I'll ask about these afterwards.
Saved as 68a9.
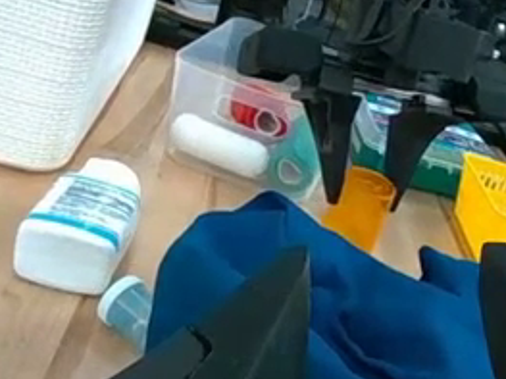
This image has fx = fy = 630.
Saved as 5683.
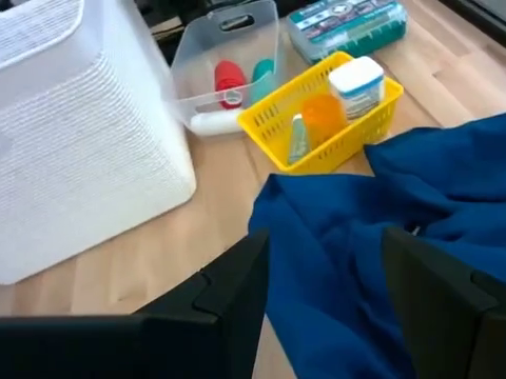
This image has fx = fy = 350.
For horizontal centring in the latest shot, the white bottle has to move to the left.
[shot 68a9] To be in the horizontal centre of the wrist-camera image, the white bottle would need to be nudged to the right.
